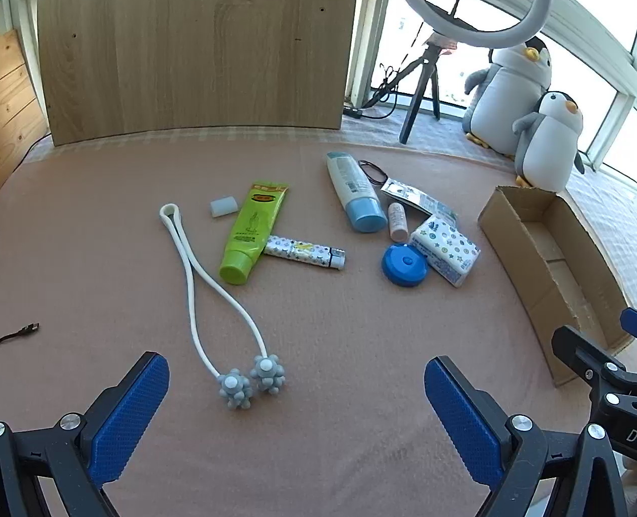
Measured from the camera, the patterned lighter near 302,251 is 31.1 centimetres away.
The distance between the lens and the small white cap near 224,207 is 33.5 centimetres.
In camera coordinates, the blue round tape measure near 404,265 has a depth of 31.4 centimetres.
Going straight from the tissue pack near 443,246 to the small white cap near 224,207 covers 24.7 centimetres.
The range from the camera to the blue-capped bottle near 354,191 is 35.3 centimetres.
